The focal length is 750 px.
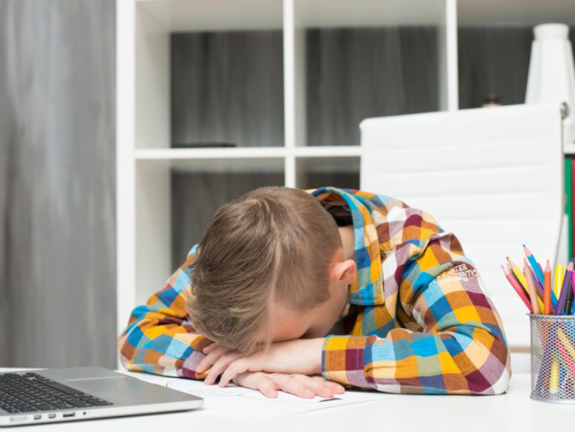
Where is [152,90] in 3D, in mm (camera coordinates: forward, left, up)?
(2123, 383, 356)

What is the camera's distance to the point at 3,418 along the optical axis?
2.18ft

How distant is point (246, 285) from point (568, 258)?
119cm

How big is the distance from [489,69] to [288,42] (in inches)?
26.6

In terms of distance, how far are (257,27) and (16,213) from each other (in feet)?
3.18

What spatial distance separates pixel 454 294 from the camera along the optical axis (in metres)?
0.97

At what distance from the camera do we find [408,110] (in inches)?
89.5

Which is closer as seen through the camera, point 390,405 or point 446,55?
point 390,405

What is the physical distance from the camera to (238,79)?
7.67 feet

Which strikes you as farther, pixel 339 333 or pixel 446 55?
pixel 446 55

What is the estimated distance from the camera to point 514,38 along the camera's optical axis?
2.25 meters

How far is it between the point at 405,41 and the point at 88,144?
1027 millimetres

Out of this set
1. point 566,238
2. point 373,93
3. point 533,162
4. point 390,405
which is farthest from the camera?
point 373,93

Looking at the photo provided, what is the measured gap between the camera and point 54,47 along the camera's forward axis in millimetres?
2377

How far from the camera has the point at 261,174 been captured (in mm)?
2325

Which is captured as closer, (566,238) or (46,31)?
(566,238)

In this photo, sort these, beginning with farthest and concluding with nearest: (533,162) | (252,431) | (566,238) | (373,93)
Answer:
(373,93), (566,238), (533,162), (252,431)

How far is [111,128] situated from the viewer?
7.71 feet

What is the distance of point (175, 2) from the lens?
2.02 meters

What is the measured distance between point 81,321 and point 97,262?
0.20 m

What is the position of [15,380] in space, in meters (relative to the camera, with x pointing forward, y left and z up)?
(0.88, 0.32, -0.19)

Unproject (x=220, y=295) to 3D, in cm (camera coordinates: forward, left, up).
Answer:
(88, 8, -9)

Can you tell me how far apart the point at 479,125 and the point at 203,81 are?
1.06 metres
